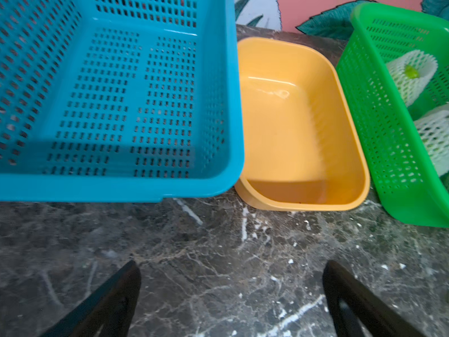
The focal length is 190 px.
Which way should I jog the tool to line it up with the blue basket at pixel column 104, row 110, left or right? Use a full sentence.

The lateral correction needed for the blue basket is to the left.

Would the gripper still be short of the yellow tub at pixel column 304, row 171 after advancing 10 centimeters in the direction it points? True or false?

True.

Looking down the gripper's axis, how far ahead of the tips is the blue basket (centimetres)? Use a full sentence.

Looking down the gripper's axis, the fingertips are behind the blue basket by 20.0 centimeters.

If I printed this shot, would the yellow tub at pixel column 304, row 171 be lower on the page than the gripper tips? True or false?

False.

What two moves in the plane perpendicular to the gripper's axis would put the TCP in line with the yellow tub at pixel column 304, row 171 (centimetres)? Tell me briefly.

It's 11.1 centimeters right and 4.8 centimeters down.

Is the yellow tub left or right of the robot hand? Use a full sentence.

The lateral correction needed for the yellow tub is to the right.

